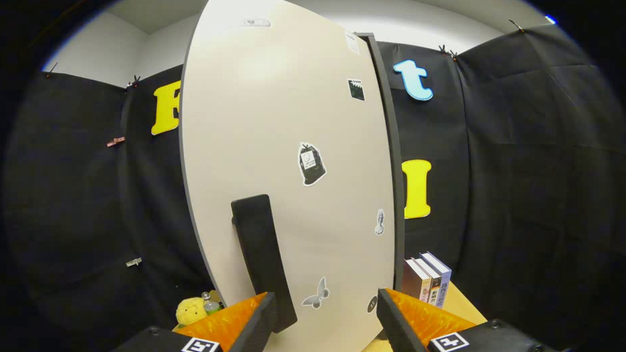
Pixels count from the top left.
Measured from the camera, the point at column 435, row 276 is 44 cm away.
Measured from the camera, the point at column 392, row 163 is 36 cm away.
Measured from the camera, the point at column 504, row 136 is 66 cm away.
